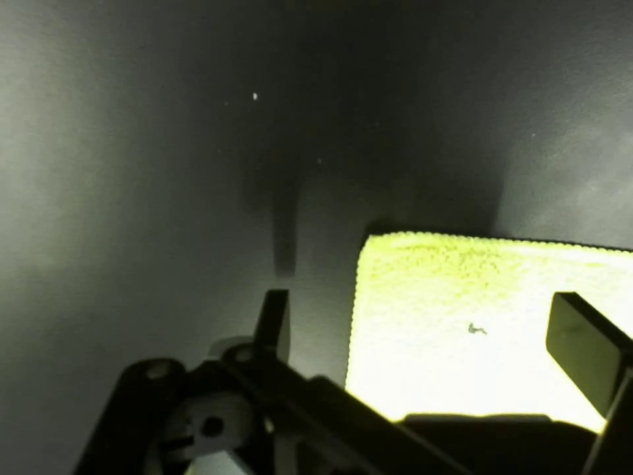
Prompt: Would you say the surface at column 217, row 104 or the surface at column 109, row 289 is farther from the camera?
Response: surface at column 109, row 289

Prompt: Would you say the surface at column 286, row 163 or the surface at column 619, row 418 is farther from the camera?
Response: surface at column 286, row 163

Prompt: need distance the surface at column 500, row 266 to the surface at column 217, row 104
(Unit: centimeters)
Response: 11.3

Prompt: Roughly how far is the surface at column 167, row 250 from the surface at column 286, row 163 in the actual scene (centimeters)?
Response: 5.4

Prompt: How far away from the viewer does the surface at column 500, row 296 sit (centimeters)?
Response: 18.0

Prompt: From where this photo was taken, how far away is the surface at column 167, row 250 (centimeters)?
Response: 17.4

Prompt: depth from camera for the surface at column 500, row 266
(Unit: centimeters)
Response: 17.5

